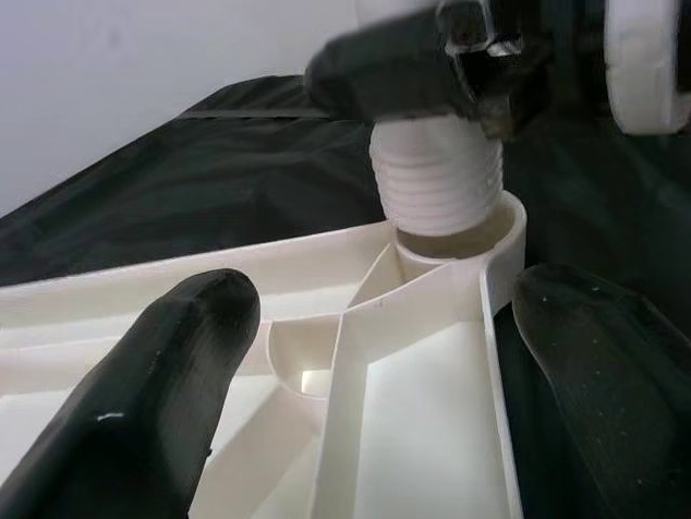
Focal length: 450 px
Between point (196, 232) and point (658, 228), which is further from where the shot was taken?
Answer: The farther one is point (196, 232).
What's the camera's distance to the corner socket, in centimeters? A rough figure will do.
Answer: It's 18 cm away.
